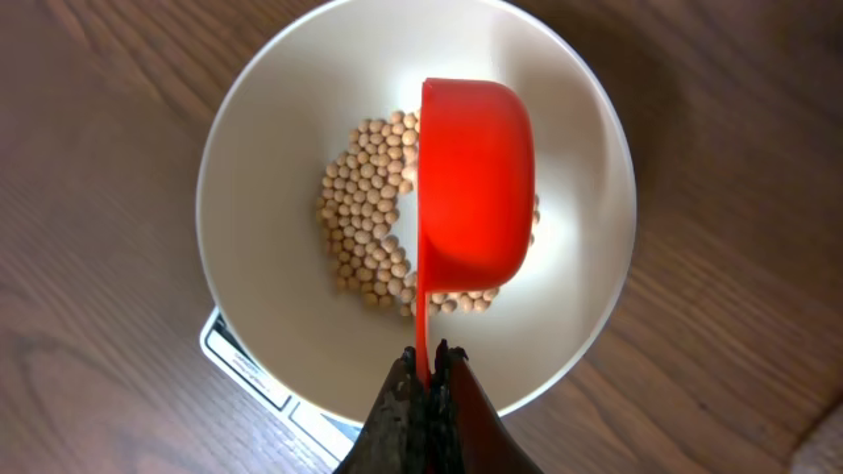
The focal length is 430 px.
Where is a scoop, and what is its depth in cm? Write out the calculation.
Pixel: (476, 140)
Edges: (419, 232), (530, 234)
Size in pixels = √((530 - 419)² + (234 - 232)²) = 111 px
True size ≈ 2.5 cm
Distance from the camera = focal length × true size / size in pixels = 430 × 2.5 / 111 = 9.7 cm
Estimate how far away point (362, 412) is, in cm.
16.8
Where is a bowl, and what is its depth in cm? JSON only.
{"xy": [337, 71], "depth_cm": 19.1}
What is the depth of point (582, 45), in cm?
24.1
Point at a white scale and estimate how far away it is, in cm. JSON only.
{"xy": [326, 435], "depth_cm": 25.8}
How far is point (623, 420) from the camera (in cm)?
24.2
